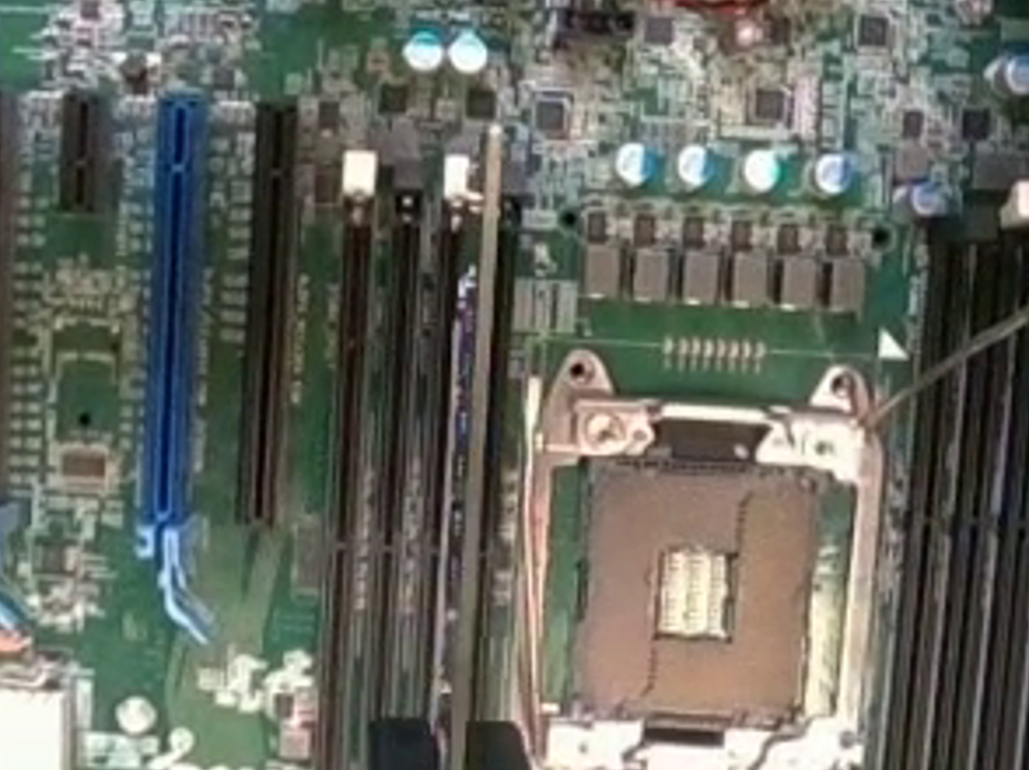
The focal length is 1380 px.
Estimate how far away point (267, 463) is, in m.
0.29
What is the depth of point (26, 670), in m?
0.31
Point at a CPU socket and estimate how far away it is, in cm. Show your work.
Position in the image: (687, 589)
Edge pixels: (524, 623), (866, 644)
Size in pixels = sqrt((866 - 524)^2 + (644 - 623)^2) = 343 px
Physical size: about 7.5 cm
Depth = focal length * physical size / size in pixels = 1380 * 7.5 / 343 = 30.2 cm
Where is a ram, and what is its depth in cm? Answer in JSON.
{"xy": [474, 432], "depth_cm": 29.6}
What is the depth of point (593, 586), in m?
0.30
